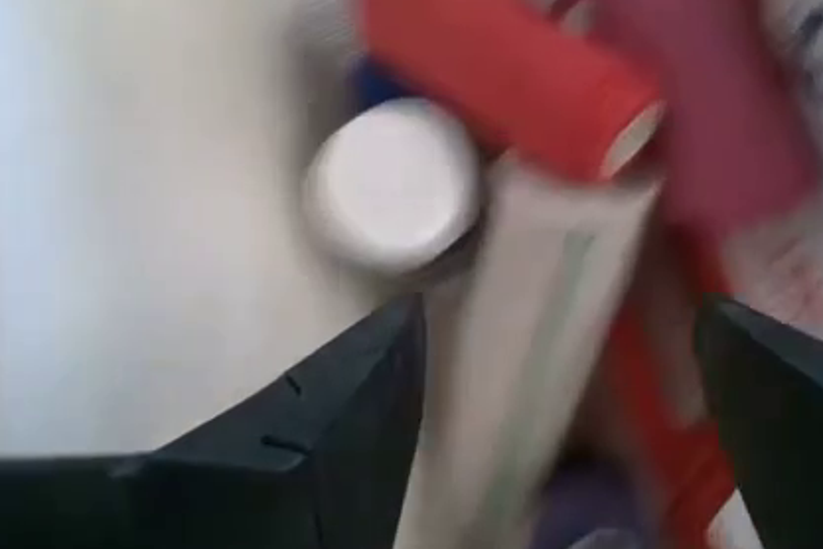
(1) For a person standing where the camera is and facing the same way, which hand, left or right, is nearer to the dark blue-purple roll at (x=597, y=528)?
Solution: right
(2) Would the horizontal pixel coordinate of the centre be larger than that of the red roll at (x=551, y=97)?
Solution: no
